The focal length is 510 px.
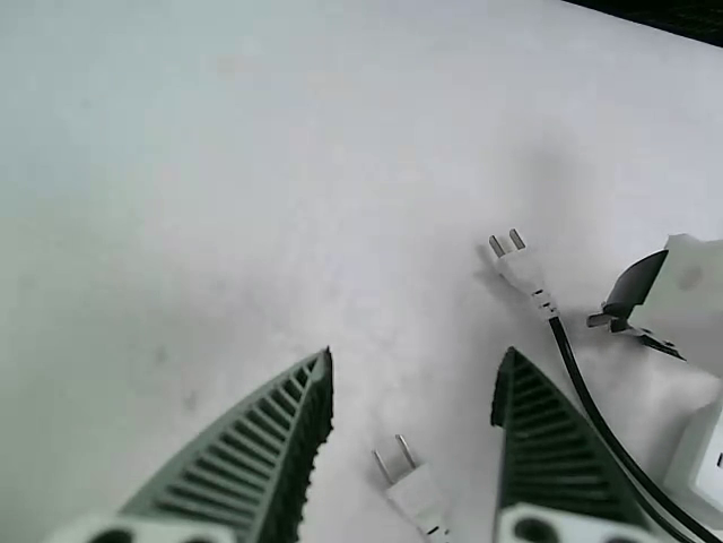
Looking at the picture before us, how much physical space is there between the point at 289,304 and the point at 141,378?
6.7 cm

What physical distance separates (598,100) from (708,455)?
0.18 metres

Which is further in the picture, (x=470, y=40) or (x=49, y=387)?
(x=470, y=40)

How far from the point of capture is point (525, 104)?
10.69 inches

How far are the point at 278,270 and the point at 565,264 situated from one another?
134 millimetres

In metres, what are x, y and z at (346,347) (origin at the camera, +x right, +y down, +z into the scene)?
(-0.002, 0.035, 0.222)

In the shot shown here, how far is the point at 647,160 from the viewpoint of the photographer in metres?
0.27

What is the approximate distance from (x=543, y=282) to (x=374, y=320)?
79 millimetres

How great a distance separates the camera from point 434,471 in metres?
0.21

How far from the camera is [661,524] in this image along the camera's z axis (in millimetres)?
204

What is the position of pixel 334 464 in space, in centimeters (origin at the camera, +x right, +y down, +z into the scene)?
(-0.6, 7.9, 20.5)

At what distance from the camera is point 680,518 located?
0.649 ft

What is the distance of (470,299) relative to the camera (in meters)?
0.23

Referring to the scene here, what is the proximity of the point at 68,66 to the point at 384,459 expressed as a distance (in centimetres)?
24.3

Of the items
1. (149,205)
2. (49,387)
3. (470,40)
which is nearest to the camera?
(49,387)

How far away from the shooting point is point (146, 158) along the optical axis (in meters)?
0.25

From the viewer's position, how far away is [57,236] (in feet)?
0.75

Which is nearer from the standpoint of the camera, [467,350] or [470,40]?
[467,350]

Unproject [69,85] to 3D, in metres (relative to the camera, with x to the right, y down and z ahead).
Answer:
(-0.139, -0.090, 0.257)

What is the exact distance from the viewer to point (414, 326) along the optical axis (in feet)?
0.75

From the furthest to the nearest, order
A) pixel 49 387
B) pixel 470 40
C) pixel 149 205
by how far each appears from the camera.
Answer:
pixel 470 40
pixel 149 205
pixel 49 387

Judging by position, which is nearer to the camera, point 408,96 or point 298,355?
point 298,355

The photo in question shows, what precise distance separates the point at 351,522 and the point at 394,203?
0.14m
